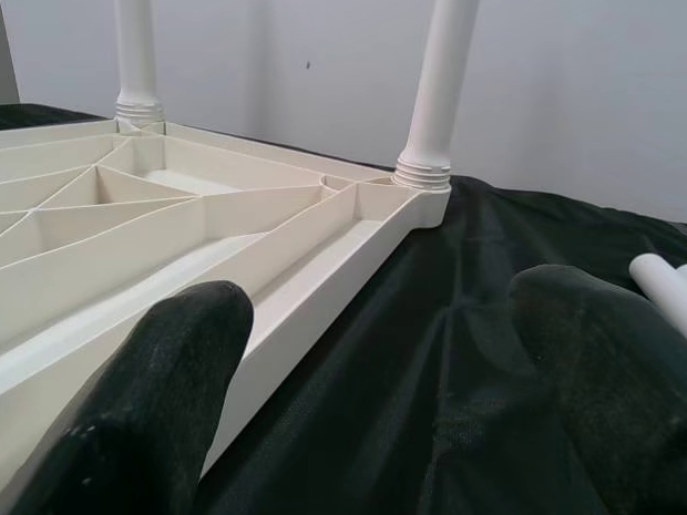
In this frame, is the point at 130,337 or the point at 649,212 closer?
the point at 130,337

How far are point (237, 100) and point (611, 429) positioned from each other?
658 millimetres

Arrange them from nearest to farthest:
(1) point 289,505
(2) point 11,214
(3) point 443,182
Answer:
(1) point 289,505
(2) point 11,214
(3) point 443,182

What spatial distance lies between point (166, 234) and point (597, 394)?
0.878 feet

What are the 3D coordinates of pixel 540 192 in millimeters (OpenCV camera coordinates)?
(249, -83, 562)

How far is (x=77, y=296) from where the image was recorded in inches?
9.15

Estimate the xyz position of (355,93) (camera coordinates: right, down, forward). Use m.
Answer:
(0.016, -0.222, 0.600)

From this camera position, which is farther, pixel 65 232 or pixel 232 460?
pixel 65 232

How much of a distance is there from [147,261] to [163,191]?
0.077 meters

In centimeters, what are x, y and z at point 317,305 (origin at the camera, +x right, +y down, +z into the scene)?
(-1.3, 2.3, 22.2)

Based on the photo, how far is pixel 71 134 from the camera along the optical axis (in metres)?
0.443

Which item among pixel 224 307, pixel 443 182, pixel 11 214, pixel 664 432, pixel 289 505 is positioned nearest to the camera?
pixel 664 432

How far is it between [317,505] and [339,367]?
75 millimetres

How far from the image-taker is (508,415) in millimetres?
200

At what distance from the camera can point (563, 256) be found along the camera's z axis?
0.370 meters

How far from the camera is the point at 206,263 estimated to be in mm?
290

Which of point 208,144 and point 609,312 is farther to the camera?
point 208,144

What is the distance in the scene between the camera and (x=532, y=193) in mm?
517

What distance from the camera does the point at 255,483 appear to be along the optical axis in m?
0.160

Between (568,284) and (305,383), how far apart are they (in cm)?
15.2

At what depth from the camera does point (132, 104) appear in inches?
19.27

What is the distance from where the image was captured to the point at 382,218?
39.2 cm

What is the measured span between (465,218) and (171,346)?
383 millimetres
